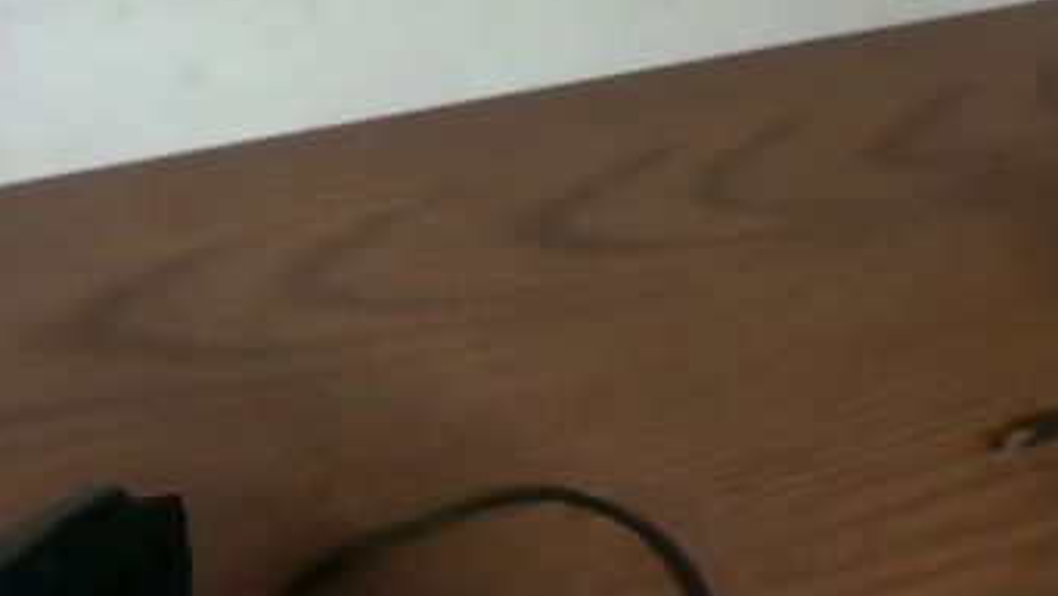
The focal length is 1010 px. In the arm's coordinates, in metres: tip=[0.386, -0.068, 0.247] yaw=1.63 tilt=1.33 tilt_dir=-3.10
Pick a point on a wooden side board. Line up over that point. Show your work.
Wooden side board: at (696, 290)
Spot straight below the gripper: below the image
Offset right in the image: about 0.050 m
Offset up in the image: about 0.281 m
Image right, in the arm's axes = (cos(yaw), sin(yaw)) = (cos(1.63), sin(1.63)) = (-0.059, 0.998)
Image up, in the arm's axes = (-sin(yaw), cos(yaw)) = (-0.998, -0.059)
Move = offset right * image right + offset up * image up = 0.050 * (-0.059, 0.998) + 0.281 * (-0.998, -0.059) = (-0.283, 0.033) m
New position = tip + move = (0.386, -0.068) + (-0.283, 0.033) = (0.103, -0.035) m
Length of the move = sqrt((-0.283)^2 + 0.033^2) = 0.285 m
Lined up before the move (within 0.02 m)? 0.285 >= 0.02, so no
